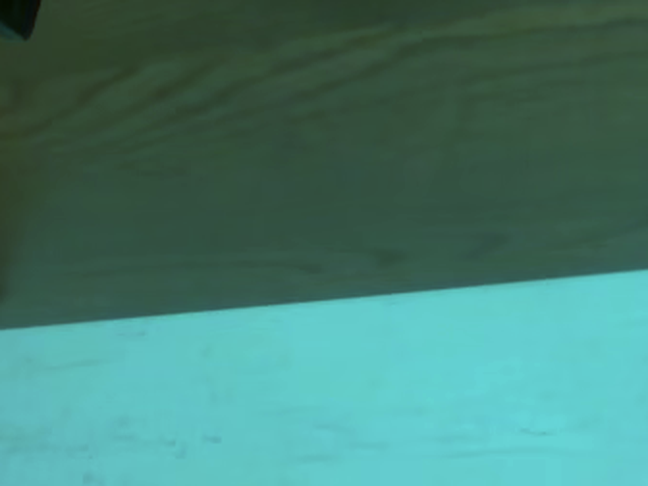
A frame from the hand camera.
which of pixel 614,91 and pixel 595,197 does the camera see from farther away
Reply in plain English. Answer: Farther: pixel 595,197
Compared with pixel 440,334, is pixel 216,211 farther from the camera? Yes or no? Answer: no
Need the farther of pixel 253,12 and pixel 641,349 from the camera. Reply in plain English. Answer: Pixel 641,349 is the more distant one.
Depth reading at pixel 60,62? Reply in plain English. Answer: It's about 33.5 cm away.
